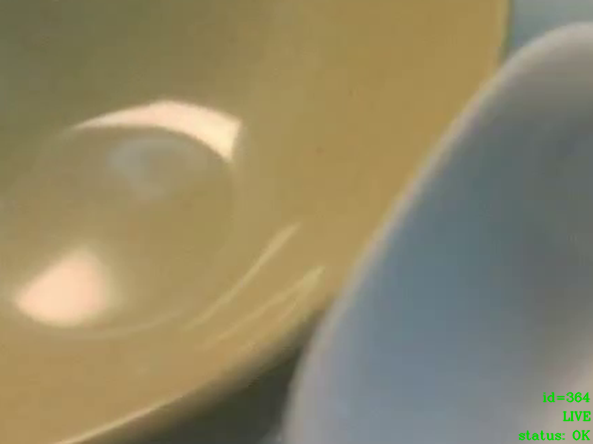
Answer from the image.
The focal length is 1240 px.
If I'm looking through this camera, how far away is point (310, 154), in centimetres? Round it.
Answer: It's 32 centimetres away.
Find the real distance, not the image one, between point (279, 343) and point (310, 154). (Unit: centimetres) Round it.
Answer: I'd say 11 centimetres.
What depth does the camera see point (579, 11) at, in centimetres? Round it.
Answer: Close to 36 centimetres.
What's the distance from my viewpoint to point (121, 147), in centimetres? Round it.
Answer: Depth: 35 centimetres.
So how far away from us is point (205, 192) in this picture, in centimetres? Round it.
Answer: Looks like 33 centimetres.
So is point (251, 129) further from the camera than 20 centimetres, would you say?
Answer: Yes
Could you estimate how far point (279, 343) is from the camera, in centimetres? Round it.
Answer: Looks like 22 centimetres.
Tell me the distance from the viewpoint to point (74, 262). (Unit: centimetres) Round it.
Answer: Close to 33 centimetres.
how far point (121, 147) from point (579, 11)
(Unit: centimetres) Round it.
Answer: About 14 centimetres apart.
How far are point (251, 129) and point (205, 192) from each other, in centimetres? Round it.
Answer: It's about 2 centimetres.
